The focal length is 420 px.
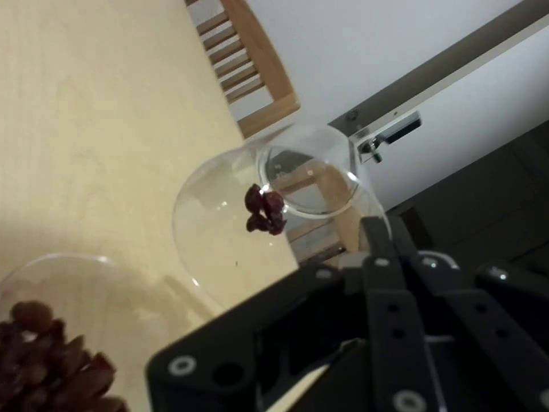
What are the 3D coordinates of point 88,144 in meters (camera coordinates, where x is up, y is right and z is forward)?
(0.048, -0.145, 0.344)

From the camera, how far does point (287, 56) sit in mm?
1455

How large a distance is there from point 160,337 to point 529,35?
182.9 cm

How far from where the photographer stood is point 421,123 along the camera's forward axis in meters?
1.69

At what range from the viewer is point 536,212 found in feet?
10.04

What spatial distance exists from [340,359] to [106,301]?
212 mm

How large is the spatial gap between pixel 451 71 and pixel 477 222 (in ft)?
6.37

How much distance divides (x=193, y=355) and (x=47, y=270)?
18.6cm

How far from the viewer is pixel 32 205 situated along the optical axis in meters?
0.26

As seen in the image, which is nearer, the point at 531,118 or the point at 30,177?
the point at 30,177

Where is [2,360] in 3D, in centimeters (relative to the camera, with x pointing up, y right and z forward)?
(-5.3, -9.3, 15.2)

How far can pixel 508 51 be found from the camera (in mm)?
1580

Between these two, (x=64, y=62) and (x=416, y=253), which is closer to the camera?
(x=416, y=253)

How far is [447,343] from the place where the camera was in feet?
0.31

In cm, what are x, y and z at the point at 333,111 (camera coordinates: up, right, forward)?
(39.2, 24.3, 172.2)

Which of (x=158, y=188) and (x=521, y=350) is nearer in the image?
(x=521, y=350)

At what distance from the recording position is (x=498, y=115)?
1.93 meters

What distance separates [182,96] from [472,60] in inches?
56.97

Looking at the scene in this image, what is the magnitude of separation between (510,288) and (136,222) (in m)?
0.29

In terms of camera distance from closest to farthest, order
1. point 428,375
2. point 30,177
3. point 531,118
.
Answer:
point 428,375 → point 30,177 → point 531,118

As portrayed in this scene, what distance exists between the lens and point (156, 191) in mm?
391

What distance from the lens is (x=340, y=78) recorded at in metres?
1.60

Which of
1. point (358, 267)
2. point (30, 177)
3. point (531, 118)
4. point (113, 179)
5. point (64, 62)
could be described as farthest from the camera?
point (531, 118)
